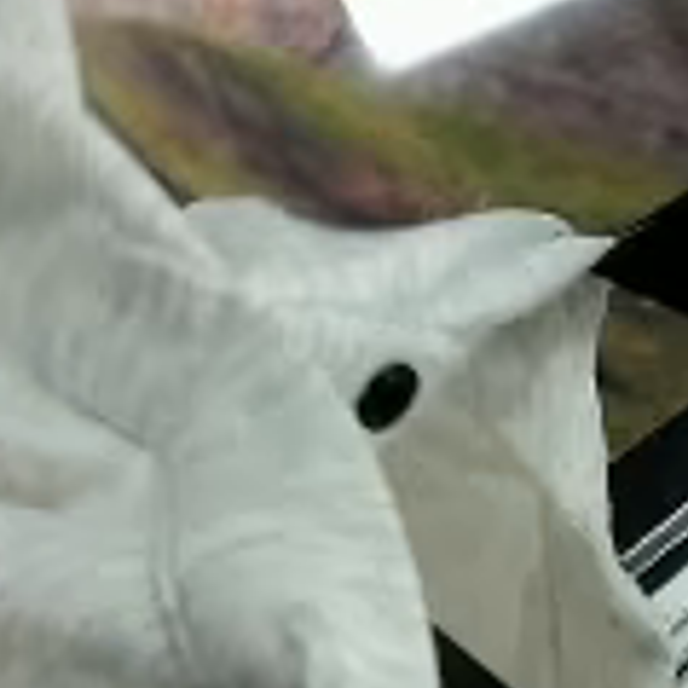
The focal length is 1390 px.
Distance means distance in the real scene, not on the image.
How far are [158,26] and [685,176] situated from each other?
0.980 feet

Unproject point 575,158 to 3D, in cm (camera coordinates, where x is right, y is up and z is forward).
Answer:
(11.8, 9.5, 72.1)

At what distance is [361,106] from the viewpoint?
2.185 ft

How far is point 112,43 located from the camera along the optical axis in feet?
2.008

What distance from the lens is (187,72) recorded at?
2.055 ft

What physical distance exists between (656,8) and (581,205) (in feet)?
0.485

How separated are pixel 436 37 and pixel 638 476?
0.240m

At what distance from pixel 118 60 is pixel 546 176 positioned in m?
0.225

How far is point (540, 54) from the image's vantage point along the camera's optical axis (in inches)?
28.89

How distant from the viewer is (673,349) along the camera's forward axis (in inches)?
28.12

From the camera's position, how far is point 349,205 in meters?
0.644

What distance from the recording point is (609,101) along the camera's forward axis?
0.746 meters

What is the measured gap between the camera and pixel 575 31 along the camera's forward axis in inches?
29.58

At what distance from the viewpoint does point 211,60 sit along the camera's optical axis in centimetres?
63.4

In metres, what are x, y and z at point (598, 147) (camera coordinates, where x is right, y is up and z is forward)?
(0.132, 0.102, 0.732)

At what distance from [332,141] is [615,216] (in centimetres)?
16.3

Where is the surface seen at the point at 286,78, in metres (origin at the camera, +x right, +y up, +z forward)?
(-0.027, 0.123, 0.651)

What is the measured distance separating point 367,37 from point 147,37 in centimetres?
11.6
